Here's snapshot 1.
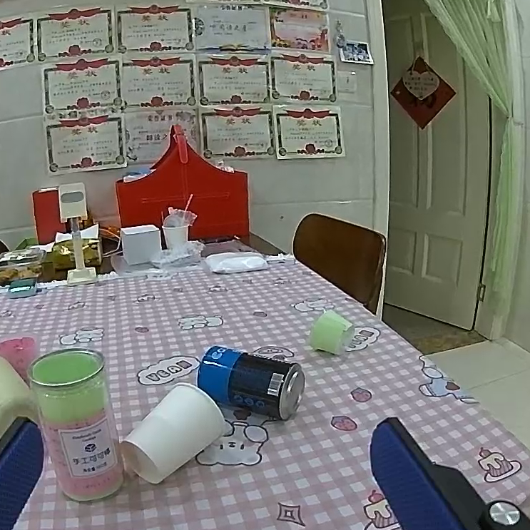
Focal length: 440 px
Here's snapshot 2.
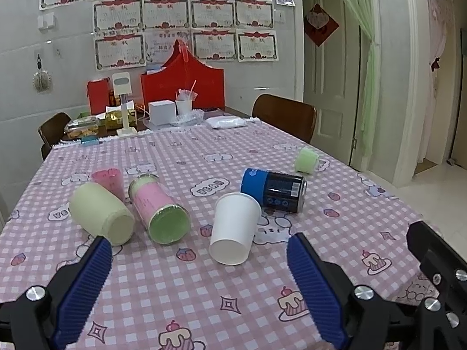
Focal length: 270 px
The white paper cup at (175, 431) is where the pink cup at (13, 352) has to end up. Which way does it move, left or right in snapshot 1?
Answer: right
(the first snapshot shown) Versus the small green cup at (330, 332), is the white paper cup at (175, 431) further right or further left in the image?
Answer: left
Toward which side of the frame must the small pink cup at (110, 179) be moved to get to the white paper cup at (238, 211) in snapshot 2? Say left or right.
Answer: right
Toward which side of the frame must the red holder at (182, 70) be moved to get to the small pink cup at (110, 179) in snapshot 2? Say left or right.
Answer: left
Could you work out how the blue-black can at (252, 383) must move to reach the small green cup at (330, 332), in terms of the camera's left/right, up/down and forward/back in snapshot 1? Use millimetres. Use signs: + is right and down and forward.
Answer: [124, -45, 129]
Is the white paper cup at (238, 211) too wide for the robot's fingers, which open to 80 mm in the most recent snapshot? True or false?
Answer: false
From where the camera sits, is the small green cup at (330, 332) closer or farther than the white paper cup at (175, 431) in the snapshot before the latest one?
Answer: farther
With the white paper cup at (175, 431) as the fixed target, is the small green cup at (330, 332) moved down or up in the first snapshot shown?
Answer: down
